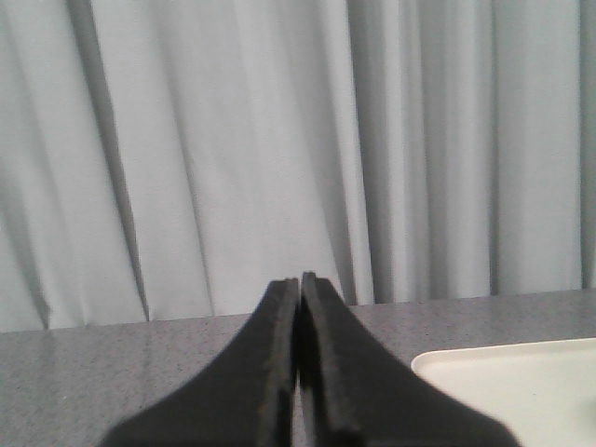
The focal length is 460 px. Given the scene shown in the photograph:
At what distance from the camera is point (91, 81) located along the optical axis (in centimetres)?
59.9

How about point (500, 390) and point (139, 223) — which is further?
point (139, 223)

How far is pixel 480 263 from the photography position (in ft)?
2.20

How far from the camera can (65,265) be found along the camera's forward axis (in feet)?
2.06

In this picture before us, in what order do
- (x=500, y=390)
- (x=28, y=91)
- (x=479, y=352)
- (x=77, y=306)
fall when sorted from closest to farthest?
(x=500, y=390) → (x=479, y=352) → (x=28, y=91) → (x=77, y=306)

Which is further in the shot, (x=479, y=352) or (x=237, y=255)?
(x=237, y=255)

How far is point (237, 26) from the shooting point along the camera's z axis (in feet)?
1.97

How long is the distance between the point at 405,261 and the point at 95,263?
432mm

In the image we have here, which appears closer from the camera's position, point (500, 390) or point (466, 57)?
point (500, 390)

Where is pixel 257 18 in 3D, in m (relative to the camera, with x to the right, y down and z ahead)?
(-0.053, -0.238, 0.591)

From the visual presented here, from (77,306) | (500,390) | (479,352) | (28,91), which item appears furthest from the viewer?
(77,306)

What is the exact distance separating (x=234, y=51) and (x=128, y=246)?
30.0 cm

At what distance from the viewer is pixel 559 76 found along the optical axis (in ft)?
2.08

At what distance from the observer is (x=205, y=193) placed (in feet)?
2.11

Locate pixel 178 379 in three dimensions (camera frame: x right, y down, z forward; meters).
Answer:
(-0.127, 0.186, 0.483)

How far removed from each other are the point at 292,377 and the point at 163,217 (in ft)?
1.77

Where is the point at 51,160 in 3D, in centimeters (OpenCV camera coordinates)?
(-31.7, -5.4, 59.1)

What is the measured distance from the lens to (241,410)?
2.46 inches

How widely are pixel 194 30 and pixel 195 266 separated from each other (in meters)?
0.32

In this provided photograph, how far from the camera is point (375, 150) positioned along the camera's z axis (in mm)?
664

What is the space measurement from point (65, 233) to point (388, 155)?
1.496ft

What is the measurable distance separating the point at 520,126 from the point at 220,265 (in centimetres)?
47.6

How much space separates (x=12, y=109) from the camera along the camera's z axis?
0.61m
